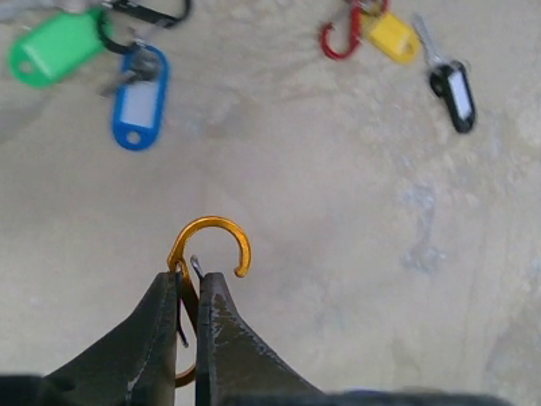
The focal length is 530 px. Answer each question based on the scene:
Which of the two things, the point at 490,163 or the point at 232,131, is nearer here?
the point at 232,131

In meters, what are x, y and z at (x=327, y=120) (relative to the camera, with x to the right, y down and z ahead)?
(0.030, -0.045, 0.292)

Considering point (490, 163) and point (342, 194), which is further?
point (490, 163)

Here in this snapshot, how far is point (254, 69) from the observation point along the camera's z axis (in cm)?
26.7

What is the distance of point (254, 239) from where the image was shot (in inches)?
10.62

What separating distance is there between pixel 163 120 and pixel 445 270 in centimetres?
20.7

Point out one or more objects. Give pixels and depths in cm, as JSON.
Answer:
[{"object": "black clip", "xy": [150, 3], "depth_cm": 23.7}, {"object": "red clip", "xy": [339, 33], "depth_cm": 29.4}, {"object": "orange clip", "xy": [212, 250], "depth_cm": 25.8}, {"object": "yellow tag", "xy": [390, 35], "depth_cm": 30.9}, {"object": "blue-tagged key", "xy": [140, 111], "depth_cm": 23.4}, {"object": "green-tagged key", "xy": [55, 47], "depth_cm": 21.2}]

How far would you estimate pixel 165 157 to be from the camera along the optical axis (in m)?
0.243

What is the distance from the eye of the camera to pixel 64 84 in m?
0.218

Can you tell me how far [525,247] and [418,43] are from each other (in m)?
0.167

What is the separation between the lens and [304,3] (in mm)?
282

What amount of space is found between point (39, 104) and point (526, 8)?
13.24 inches

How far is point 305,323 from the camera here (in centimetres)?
28.9

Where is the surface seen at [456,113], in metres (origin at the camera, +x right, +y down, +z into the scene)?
(0.115, -0.056, 0.338)

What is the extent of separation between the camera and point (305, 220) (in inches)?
11.29

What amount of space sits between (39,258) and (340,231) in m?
0.161

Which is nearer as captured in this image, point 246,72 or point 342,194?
point 246,72

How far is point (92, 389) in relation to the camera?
0.223ft
